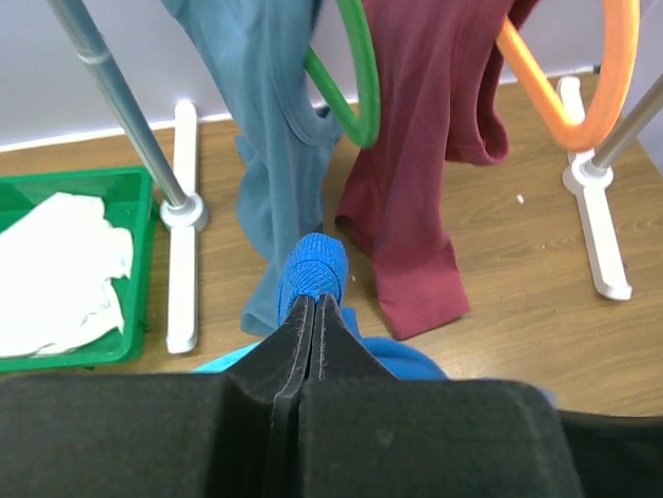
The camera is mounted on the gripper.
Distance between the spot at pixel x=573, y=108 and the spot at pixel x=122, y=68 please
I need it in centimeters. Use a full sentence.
The distance from the spot at pixel x=573, y=108 to the spot at pixel x=122, y=68 is 66.2 cm.
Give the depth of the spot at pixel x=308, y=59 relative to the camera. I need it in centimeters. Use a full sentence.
From the viewpoint of this photo, the spot at pixel x=308, y=59 is 20.9 cm away.
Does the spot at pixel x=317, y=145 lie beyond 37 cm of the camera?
No
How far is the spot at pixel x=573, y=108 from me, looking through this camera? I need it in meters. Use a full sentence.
Seen from the camera, the spot at pixel x=573, y=108 lies at a depth of 0.630 m.
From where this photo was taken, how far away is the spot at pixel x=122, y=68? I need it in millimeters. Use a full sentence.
From the viewpoint of this photo, the spot at pixel x=122, y=68 is 557 mm away.
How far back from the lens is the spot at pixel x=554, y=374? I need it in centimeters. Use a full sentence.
The estimated depth of the spot at pixel x=554, y=374 from the camera is 47.3 cm.
